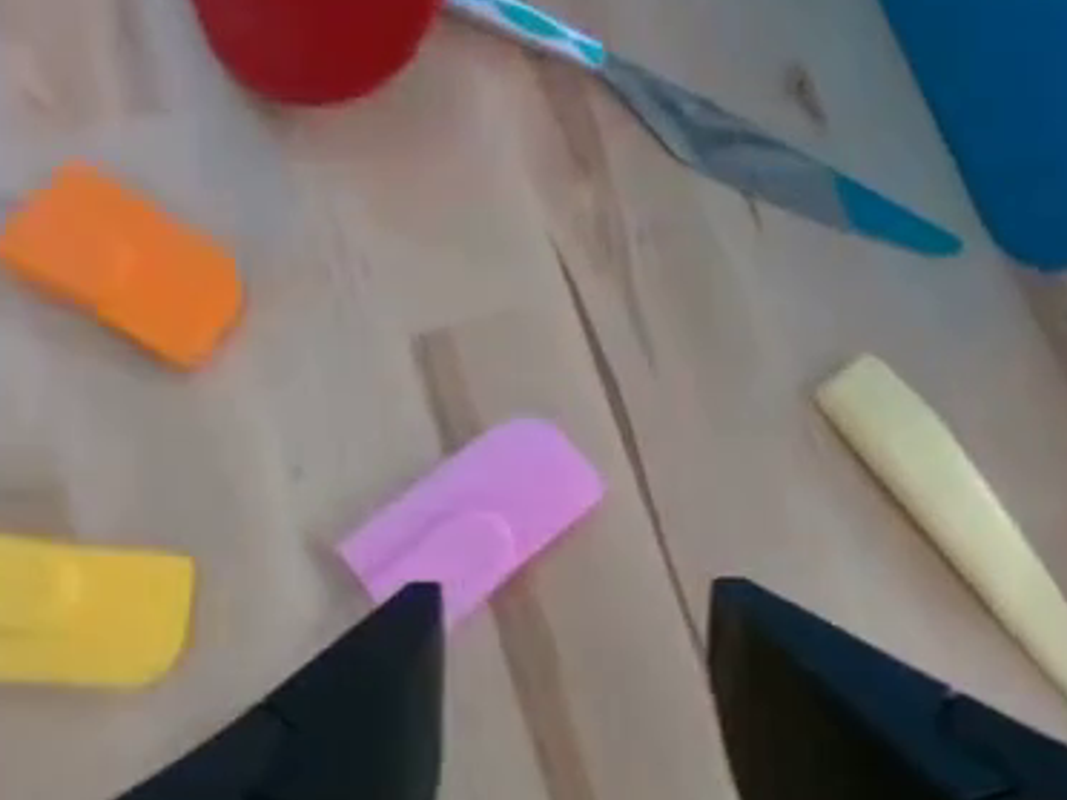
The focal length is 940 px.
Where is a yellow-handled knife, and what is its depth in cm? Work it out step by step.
Position in the image: (973, 537)
Endpoints: (987, 609), (1042, 563)
Size in pixels = √((1042 − 987)² + (609 − 563)²) = 72 px
Actual size ≈ 1.7 cm
Distance from the camera = focal length × actual size ÷ size in pixels = 940 × 1.7 ÷ 72 = 22.2 cm
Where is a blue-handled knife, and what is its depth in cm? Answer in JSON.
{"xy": [741, 133], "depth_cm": 25.8}
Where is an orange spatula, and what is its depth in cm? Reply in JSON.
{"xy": [119, 259], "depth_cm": 22.8}
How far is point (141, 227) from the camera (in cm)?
23.1
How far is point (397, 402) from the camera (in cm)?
23.1
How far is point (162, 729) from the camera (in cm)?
20.7
